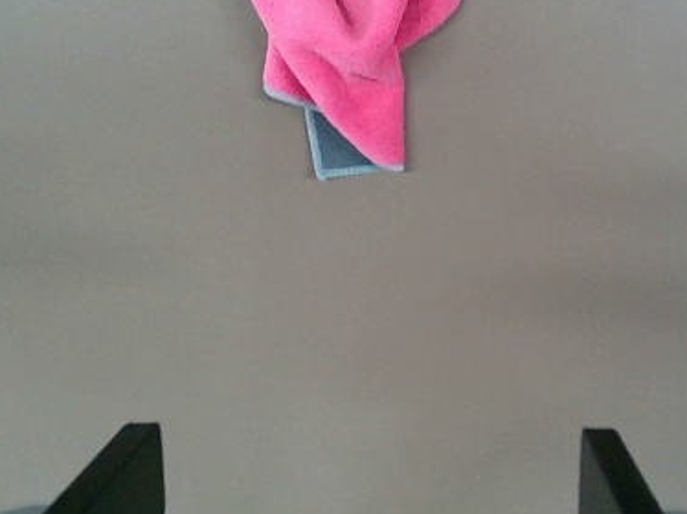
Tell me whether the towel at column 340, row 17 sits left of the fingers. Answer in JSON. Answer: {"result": true}
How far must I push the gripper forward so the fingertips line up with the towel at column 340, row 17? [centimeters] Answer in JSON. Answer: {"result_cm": 34.5}
